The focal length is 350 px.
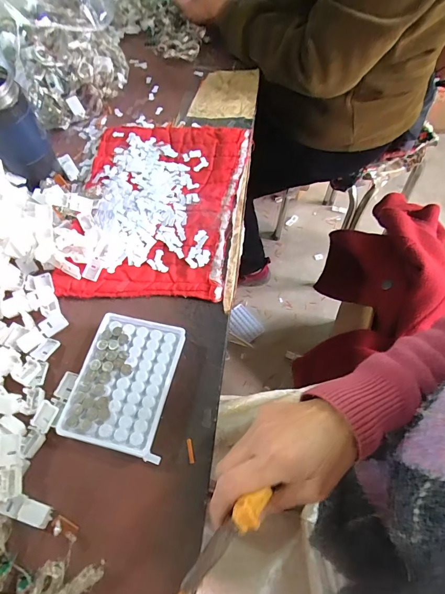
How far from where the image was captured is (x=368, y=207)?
92.0 cm

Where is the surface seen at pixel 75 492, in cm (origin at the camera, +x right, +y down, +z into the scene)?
(-14.0, 18.6, 33.2)

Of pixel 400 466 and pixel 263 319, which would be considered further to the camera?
pixel 263 319

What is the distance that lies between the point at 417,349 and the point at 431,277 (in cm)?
29.1

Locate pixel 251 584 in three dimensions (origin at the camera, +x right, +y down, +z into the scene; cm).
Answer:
(3.2, 32.5, 39.6)

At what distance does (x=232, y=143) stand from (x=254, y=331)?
72.1 cm

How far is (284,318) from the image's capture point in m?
1.196

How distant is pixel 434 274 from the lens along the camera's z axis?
22.20 inches

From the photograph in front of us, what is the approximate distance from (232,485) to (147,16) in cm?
90.1

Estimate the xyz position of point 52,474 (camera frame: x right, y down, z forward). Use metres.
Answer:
(-0.164, 0.172, 0.339)

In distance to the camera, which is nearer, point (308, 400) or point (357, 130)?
point (308, 400)

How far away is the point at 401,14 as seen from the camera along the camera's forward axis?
504 mm

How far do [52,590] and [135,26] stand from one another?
922mm

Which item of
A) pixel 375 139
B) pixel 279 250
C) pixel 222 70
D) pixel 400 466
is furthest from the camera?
pixel 279 250

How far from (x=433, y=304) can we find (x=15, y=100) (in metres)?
0.650

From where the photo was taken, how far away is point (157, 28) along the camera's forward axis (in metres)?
0.714

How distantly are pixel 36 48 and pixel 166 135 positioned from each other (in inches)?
8.31

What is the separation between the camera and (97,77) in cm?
56.8

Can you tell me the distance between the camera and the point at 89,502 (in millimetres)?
328

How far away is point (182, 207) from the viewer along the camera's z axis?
484 millimetres

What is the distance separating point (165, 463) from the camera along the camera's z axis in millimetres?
341

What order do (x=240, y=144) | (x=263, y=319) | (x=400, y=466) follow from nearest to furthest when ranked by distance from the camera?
1. (x=400, y=466)
2. (x=240, y=144)
3. (x=263, y=319)

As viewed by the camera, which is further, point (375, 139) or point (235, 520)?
point (375, 139)
